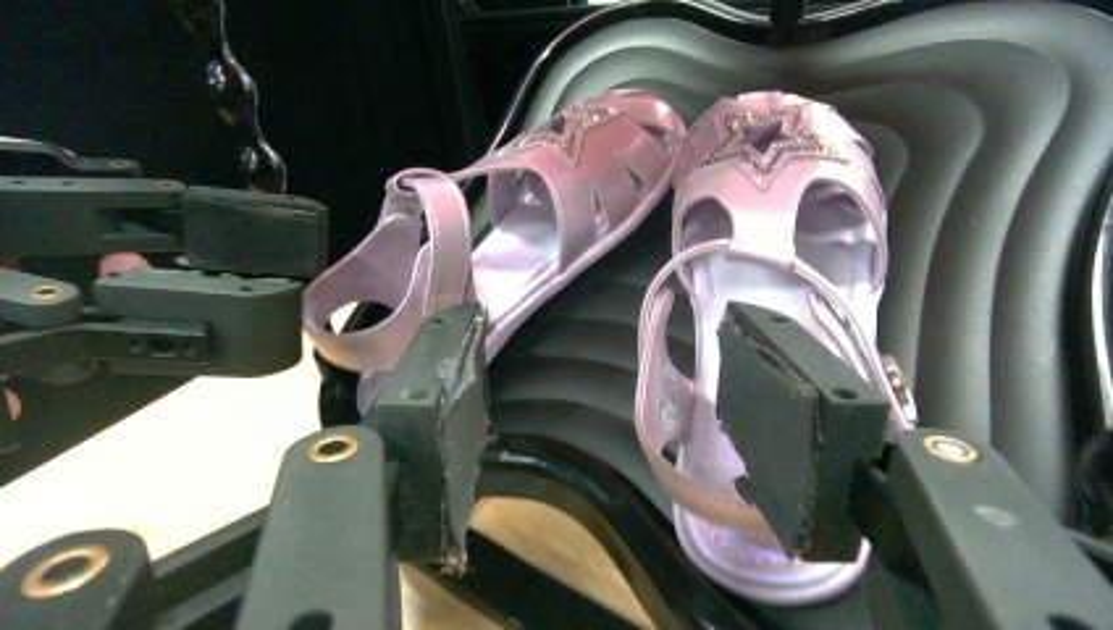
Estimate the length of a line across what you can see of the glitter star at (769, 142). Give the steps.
Actual size ≈ 3.6 cm
Edge pixels: (708, 167), (808, 127)
Apparent size = √((808 - 708)² + (167 - 127)²) = 108 px
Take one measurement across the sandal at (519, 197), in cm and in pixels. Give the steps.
Actual size ≈ 15.8 cm
Edge pixels: (333, 364), (639, 91)
Apparent size = √((639 - 333)² + (364 - 91)²) = 410 px
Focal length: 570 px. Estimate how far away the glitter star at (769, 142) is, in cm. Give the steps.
Depth = focal length · actual size / apparent size = 570 · 3.6 / 108 = 19.0 cm
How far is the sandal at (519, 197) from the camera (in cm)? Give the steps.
Depth = focal length · actual size / apparent size = 570 · 15.8 / 410 = 22.0 cm
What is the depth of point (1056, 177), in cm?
19.3
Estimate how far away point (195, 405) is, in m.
0.431
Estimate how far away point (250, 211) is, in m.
0.172
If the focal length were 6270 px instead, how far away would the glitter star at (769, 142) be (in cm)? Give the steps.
Depth = focal length · actual size / apparent size = 6270 · 3.6 / 108 = 209.0 cm
